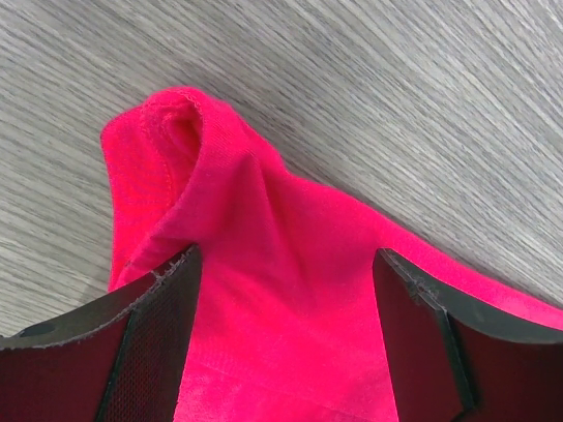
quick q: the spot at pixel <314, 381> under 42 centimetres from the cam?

yes

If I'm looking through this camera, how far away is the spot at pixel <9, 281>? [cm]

It's about 14.3 centimetres away.

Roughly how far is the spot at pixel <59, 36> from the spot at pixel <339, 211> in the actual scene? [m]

Close to 0.106 metres.

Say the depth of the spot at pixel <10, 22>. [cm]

I'd estimate 11.6 centimetres.

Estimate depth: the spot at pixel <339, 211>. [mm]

That's 154 millimetres.

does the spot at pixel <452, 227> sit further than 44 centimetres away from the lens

no

